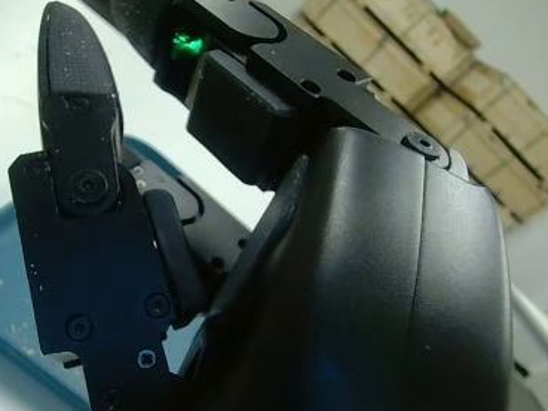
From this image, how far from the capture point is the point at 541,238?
312.2 cm

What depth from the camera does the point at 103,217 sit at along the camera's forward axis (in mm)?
73

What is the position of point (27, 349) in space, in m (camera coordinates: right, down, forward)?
(-0.099, 0.058, 0.164)

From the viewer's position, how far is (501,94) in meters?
2.675

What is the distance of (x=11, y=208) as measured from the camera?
20.3 cm

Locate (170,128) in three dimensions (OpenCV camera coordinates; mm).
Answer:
(-104, -78, 446)

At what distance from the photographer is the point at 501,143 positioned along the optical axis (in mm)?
2787

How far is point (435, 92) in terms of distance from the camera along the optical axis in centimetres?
286.0

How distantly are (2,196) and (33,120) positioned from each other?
3.32 inches

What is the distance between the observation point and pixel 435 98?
2859 mm

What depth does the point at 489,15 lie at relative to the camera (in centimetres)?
286.4

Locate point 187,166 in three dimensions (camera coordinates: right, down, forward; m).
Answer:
(-0.080, -0.036, 0.414)

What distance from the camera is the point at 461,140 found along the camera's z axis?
2.766m

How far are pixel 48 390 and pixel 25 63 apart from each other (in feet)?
0.864
